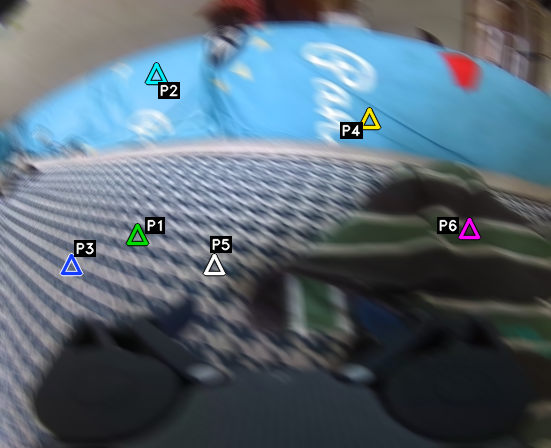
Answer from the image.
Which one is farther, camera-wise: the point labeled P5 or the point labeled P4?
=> point labeled P4
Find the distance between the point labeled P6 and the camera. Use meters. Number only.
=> 0.186
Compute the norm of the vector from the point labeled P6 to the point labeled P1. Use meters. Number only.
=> 0.314
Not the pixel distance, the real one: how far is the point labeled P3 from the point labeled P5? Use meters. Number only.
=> 0.170
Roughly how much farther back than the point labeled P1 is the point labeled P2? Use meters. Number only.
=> 0.085
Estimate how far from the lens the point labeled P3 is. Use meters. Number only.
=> 0.203
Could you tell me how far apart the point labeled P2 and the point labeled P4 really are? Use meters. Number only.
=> 0.328
